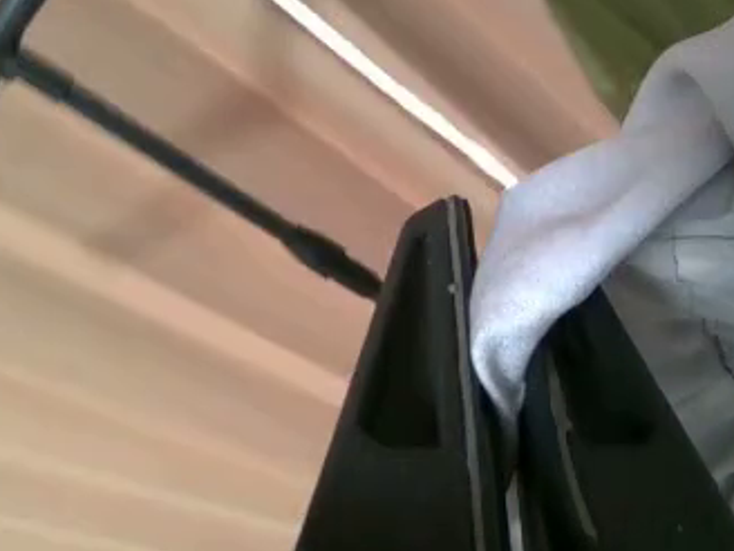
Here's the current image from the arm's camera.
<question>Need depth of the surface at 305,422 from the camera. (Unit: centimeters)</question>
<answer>125.1 centimeters</answer>
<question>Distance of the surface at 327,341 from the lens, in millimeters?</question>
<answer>1102 millimeters</answer>
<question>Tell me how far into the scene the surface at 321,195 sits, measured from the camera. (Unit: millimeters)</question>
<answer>938 millimeters</answer>
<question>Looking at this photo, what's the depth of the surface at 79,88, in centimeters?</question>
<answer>50.8 centimeters</answer>
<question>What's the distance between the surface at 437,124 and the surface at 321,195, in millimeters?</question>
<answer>180 millimeters</answer>
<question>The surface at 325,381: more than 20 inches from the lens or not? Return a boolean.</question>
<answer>true</answer>
